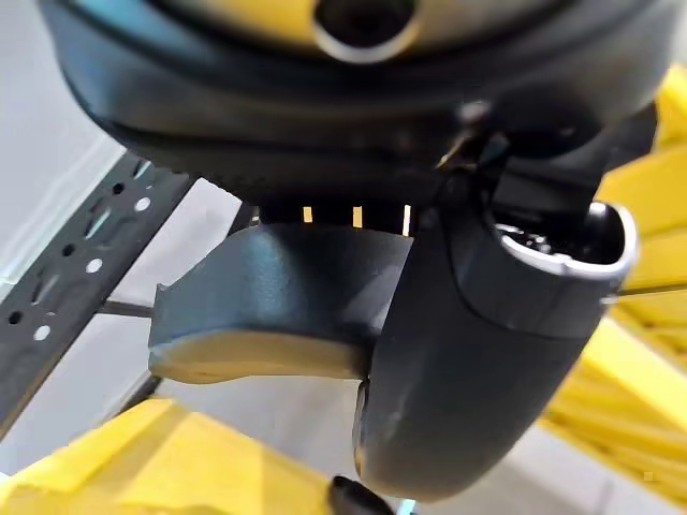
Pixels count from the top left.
The z-distance from the camera to pixel (353,172) is 6.6 cm.
The camera sees pixel (366,292) at a depth of 9.7 cm.
The depth of pixel (161,354) exceeds that of pixel (620,240) by 4.3 cm.
Of pixel (19,370) and pixel (311,158), the more remote from the camera is pixel (19,370).
The camera sees pixel (578,87) at a depth of 5.0 cm.
